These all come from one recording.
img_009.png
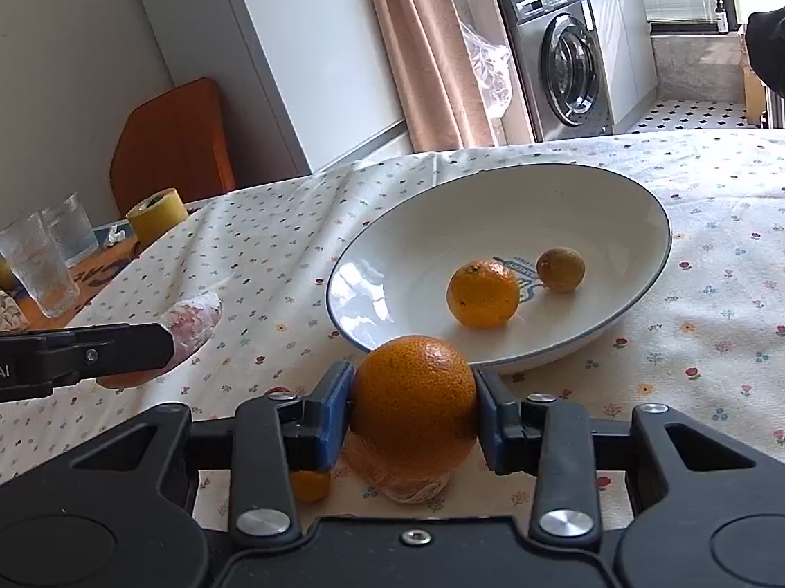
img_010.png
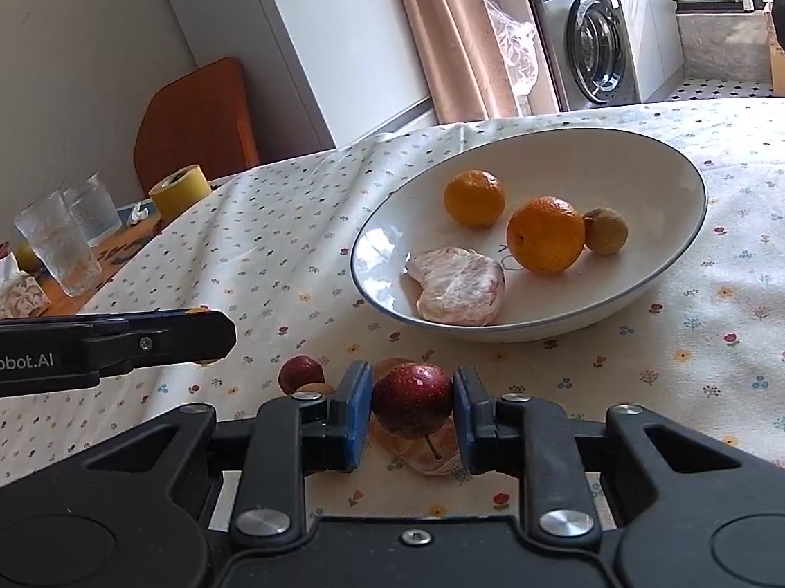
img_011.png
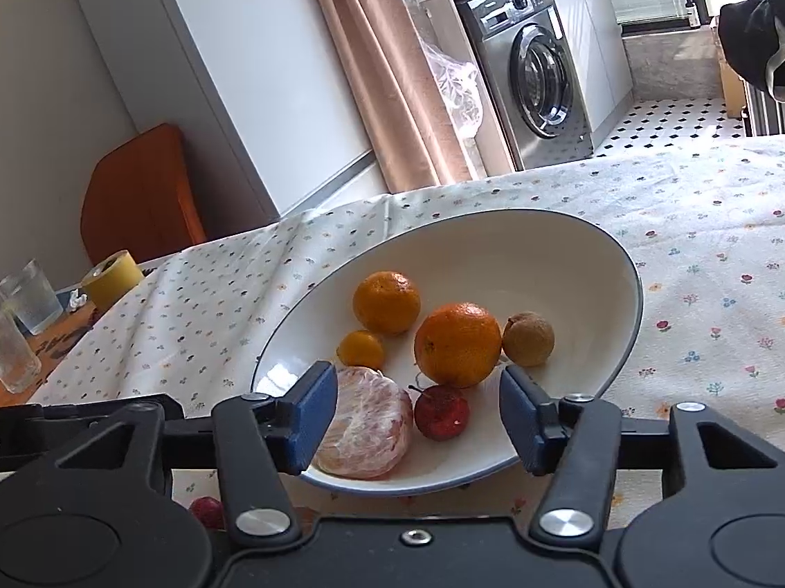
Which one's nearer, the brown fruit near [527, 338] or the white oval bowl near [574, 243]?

the brown fruit

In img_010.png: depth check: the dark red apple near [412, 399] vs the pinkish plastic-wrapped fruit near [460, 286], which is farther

the pinkish plastic-wrapped fruit

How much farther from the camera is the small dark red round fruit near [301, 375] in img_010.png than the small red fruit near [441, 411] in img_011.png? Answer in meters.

0.036 meters

